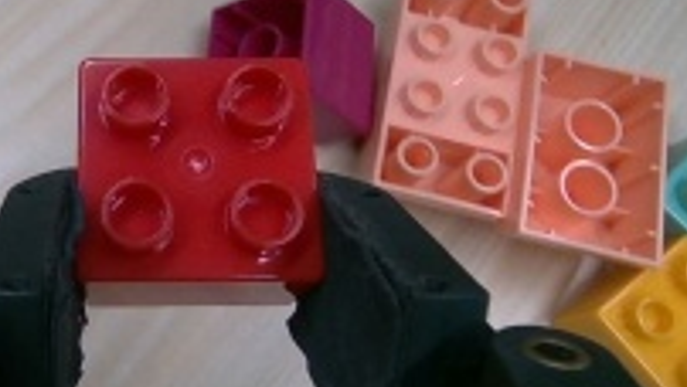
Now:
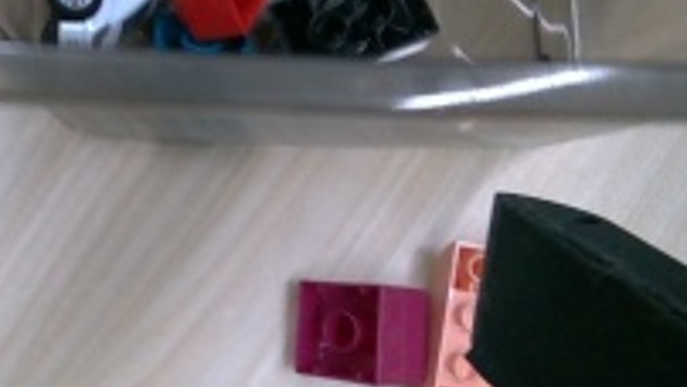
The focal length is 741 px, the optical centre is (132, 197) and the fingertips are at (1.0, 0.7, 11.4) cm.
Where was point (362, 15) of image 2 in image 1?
out of view
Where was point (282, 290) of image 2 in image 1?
[193, 35]
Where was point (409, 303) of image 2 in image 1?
[350, 16]
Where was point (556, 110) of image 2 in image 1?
out of view
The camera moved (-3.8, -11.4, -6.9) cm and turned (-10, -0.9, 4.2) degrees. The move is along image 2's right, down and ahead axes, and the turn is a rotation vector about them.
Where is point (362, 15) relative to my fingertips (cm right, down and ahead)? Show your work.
Same point in image 1: out of view, so can't triangulate
Depth by eye ≈ 24.2 cm
Right of the camera = (x - centre x) · depth / focal length = (362 - 132) · 24.2 / 741 = 7.5 cm
Down from the camera = (y - centre y) · depth / focal length = (15 - 197) · 24.2 / 741 = -5.9 cm
From the fingertips = (right, down, depth) - fingertips = (7.5, -5.9, 24.2) - (1.0, 0.7, 11.4) = (6.5, -6.6, 12.8) cm
Between the fingers? no
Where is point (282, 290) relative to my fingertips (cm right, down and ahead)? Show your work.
Same point in image 1: (193, 35)
Lens distortion: small
Corrected for the turn = (193, 35) rotated by (10, 0.9, -4.2) degrees = (191, -112)
Parallax in y = -112 - 290 = -402 px
Pixels from centre = -112 - 197 = -309 px
Depth = (focal length · move down - pixels from centre · move ahead) / parallax = (741 · (-11.4) - (-309) · (-6.9)) / (-402) = (-8447.4 - 2132.1) / (-402) = -10579.5 / (-402) = 26.3 cm
Right of the camera = (x - centre x) · depth / focal length = (282 - 132) · 26.3 / 741 = 5.3 cm
Down from the camera = (y - centre y) · depth / focal length = (290 - 197) · 26.3 / 741 = 3.3 cm
From the fingertips = (right, down, depth) - fingertips = (5.3, 3.3, 26.3) - (1.0, 0.7, 11.4) = (4.3, 2.6, 14.9) cm
Between the fingers? no
